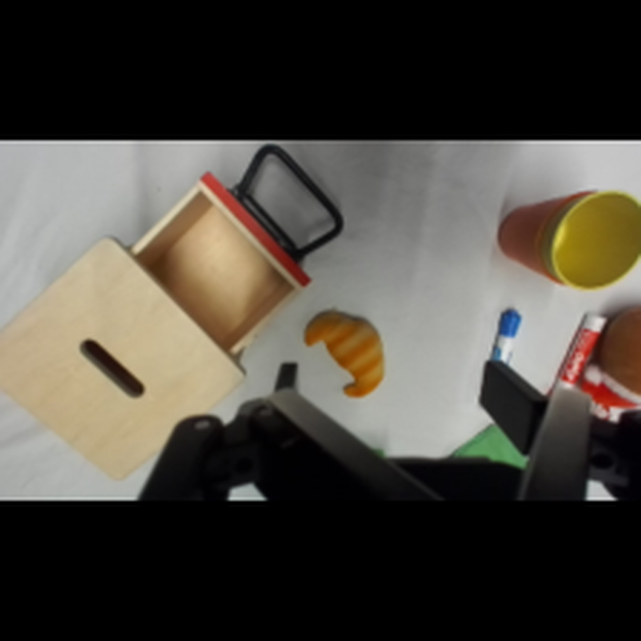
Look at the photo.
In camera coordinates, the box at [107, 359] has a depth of 298 mm.
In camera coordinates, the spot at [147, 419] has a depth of 300 mm.
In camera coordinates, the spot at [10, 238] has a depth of 354 mm.
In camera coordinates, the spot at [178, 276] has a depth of 373 mm.
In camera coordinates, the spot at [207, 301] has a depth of 383 mm.
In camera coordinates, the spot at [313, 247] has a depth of 343 mm.
